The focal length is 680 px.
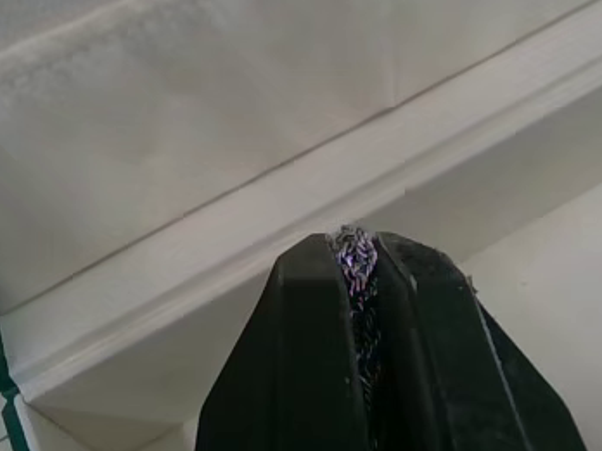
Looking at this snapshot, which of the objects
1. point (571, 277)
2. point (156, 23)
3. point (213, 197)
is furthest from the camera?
point (571, 277)

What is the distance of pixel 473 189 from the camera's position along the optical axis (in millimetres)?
163

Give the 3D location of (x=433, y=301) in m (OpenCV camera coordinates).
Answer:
(0.014, 0.008, 0.075)

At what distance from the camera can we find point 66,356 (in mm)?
137

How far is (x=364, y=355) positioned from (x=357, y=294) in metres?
0.01

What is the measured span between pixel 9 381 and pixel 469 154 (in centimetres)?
10.9

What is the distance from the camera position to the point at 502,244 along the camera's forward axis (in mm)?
193

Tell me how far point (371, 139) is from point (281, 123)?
0.02m

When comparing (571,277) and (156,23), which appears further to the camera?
(571,277)

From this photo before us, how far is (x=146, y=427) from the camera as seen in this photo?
0.17 m

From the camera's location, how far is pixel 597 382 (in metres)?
0.18

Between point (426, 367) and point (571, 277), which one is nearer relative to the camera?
point (426, 367)

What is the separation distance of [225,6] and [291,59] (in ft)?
0.06

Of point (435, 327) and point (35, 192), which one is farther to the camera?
point (35, 192)

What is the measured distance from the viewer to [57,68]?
0.12 meters

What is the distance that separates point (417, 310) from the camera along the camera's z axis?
0.242 ft

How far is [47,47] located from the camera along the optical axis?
116mm

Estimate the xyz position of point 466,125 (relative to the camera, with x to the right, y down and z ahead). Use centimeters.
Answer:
(3.8, -2.3, 15.6)

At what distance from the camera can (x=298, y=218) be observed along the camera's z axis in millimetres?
149

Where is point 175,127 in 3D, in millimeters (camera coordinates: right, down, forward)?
(-26, -20, 137)

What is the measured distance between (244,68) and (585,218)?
115 mm

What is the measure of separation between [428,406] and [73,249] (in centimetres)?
10.1

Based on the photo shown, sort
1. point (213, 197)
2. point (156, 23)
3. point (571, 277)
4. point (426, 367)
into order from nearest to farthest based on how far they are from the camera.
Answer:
point (426, 367) < point (156, 23) < point (213, 197) < point (571, 277)
